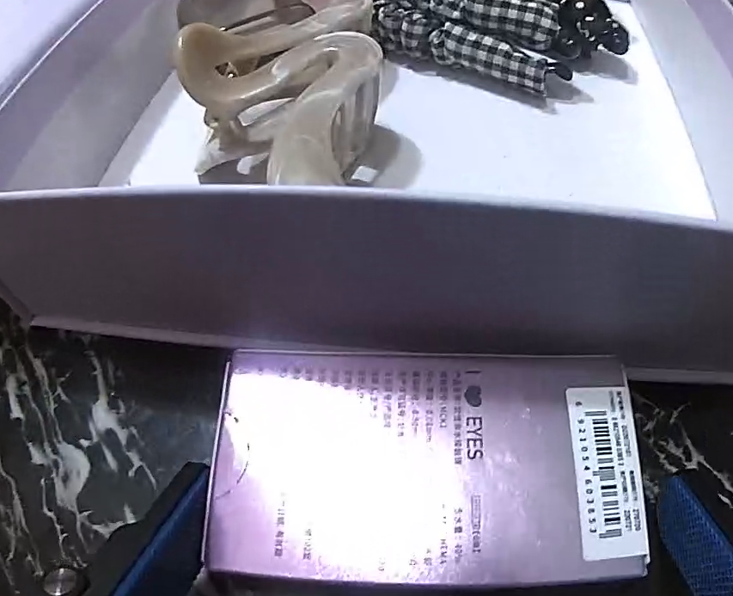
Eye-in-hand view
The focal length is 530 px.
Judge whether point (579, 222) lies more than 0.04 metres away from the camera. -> yes
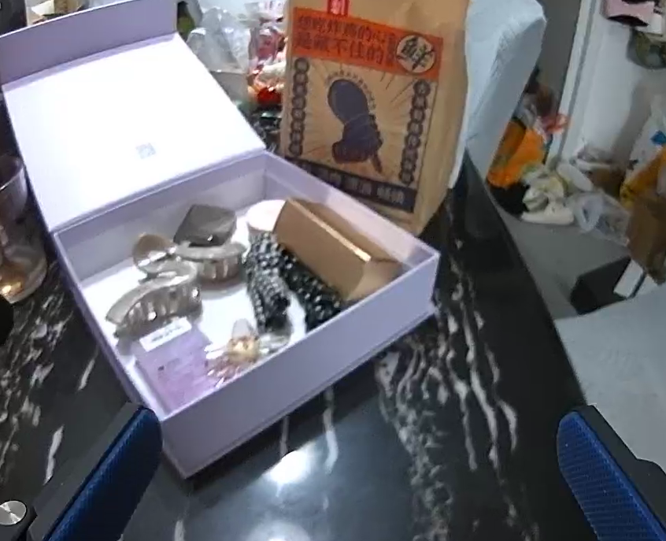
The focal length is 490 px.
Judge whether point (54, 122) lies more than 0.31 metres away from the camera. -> yes
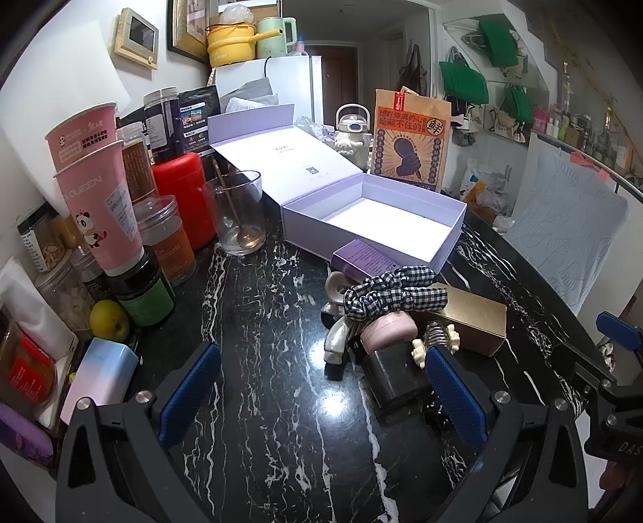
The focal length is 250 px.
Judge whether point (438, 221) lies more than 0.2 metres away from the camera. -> yes
